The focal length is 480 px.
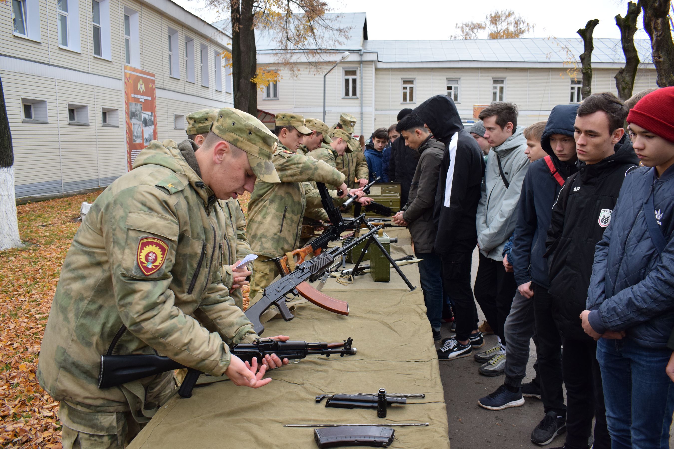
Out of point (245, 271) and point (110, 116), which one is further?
point (110, 116)

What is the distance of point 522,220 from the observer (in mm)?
3314

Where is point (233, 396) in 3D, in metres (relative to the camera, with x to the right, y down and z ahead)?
(-0.46, 0.77, 2.14)

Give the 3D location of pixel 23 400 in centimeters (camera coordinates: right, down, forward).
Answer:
(-243, 137, 372)

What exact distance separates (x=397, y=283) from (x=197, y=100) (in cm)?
2122

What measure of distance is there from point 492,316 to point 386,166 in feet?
18.2

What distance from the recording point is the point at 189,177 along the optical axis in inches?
76.9

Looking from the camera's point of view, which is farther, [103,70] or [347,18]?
[347,18]

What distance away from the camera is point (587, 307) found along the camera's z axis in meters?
2.31

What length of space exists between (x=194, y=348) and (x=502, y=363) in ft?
10.7

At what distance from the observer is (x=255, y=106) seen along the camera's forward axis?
1414cm

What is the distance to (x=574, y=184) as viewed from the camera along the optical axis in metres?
2.66

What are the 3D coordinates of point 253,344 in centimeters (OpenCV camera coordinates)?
(-38, 55, 220)

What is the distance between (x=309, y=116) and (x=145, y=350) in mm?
28828

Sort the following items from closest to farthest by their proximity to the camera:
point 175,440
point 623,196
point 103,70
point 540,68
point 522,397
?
point 175,440
point 623,196
point 522,397
point 103,70
point 540,68

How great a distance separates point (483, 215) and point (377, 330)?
1.87 metres

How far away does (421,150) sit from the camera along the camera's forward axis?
4953 millimetres

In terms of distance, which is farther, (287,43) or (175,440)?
(287,43)

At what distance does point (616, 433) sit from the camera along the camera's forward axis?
229 centimetres

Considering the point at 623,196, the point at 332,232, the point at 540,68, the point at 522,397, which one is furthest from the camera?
the point at 540,68

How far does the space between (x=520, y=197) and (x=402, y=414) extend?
75.7 inches

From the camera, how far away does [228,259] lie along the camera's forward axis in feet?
8.14

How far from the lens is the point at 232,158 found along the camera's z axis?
1998mm
